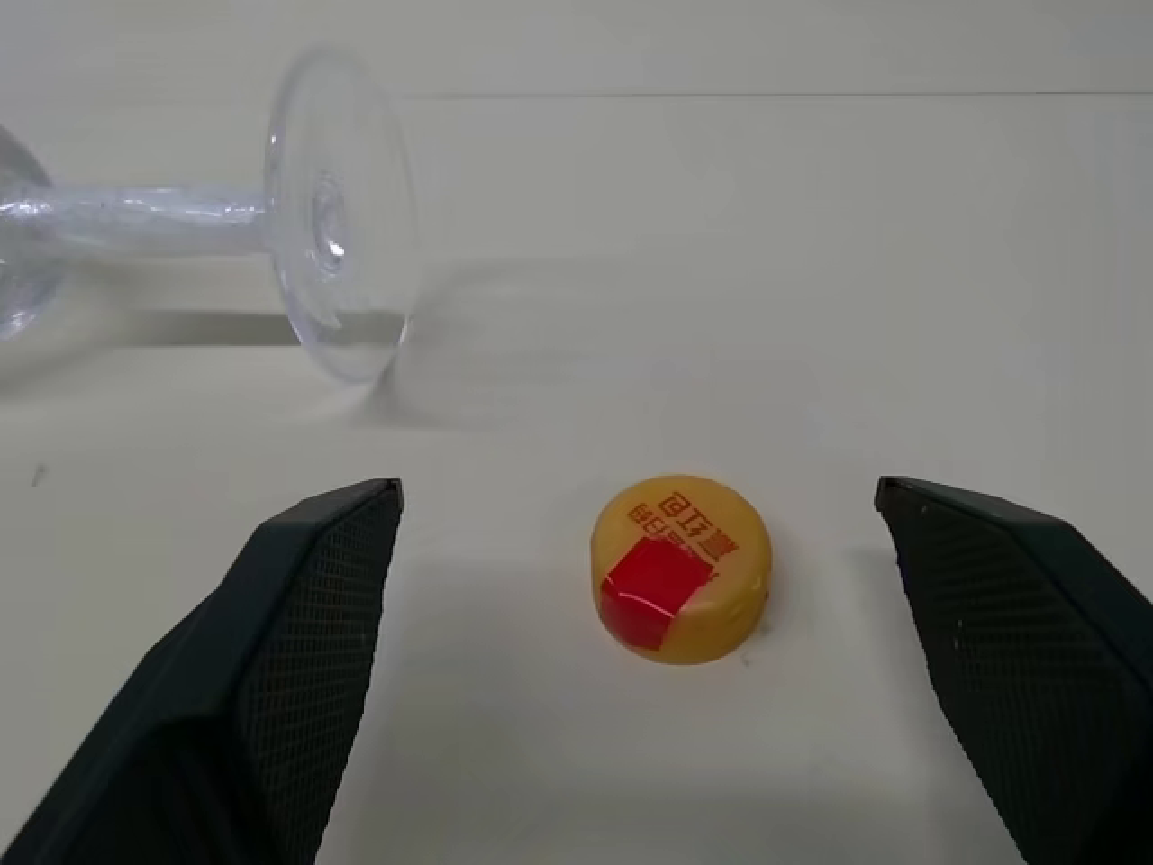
Measured across, the yellow-orange cap comes to 1.0 inches.
In camera coordinates, the yellow-orange cap has a depth of 4.2 inches.
